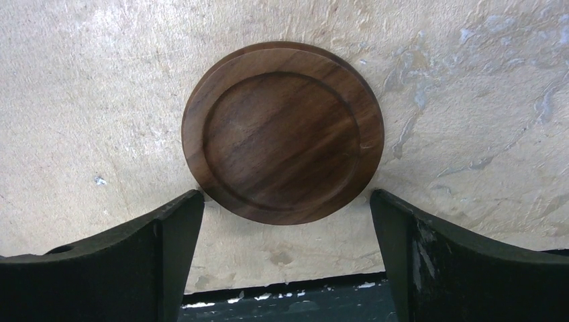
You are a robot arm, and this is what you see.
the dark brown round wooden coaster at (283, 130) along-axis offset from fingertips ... 0.4 inches
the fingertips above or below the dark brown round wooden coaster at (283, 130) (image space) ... below
